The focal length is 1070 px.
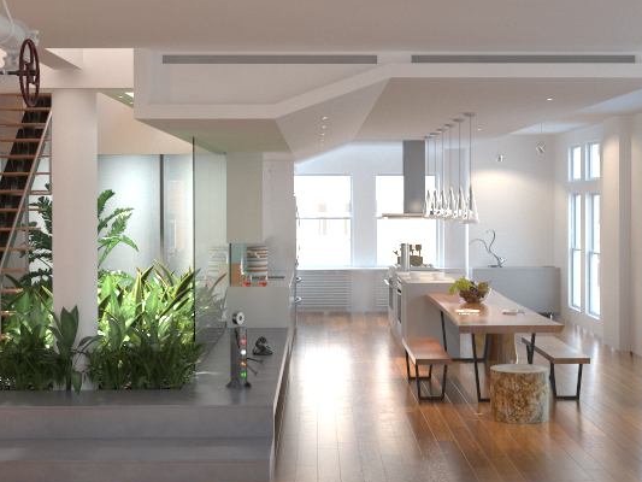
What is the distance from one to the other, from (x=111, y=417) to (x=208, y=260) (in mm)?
2720

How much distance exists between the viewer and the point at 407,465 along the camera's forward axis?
7.09m

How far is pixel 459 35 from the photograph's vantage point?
6.14 m

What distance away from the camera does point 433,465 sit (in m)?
7.08

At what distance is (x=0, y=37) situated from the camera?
4.07 metres

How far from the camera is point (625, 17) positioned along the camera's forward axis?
18.1 ft

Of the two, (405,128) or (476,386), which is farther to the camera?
(405,128)

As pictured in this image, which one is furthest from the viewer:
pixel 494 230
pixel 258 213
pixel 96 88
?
pixel 494 230

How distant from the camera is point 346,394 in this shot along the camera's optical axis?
31.7 feet

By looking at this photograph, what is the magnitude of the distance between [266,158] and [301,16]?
693 centimetres

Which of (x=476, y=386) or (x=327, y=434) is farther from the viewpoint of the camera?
(x=476, y=386)

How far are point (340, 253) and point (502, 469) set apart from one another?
9.93m

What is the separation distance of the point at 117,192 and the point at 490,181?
6262 mm

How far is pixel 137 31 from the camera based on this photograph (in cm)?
601

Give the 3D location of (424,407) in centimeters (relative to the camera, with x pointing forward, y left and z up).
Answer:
(902, -87, -140)

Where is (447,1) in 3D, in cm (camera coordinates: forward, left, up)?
(508, -61, 115)

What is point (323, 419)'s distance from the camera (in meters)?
8.56

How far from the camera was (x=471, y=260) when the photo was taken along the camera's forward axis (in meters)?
16.1

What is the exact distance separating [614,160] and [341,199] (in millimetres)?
5409

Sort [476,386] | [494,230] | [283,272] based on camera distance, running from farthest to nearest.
1. [494,230]
2. [283,272]
3. [476,386]

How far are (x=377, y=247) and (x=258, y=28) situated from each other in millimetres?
11036

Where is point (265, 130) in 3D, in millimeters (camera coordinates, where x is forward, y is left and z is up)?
(7888, 409, 816)

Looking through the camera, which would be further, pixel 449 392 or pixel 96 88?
pixel 449 392
